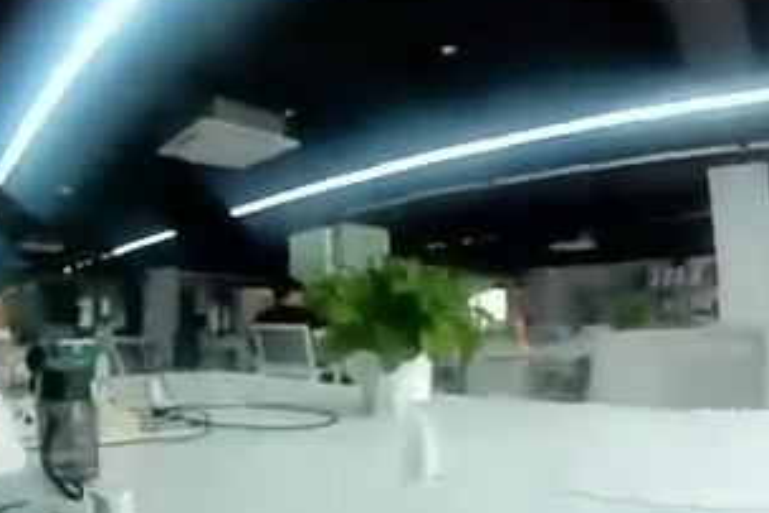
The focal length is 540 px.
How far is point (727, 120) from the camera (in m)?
3.553
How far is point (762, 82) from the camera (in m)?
2.827
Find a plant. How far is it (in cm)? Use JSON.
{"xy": [403, 309], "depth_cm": 97.0}
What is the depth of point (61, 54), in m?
2.842
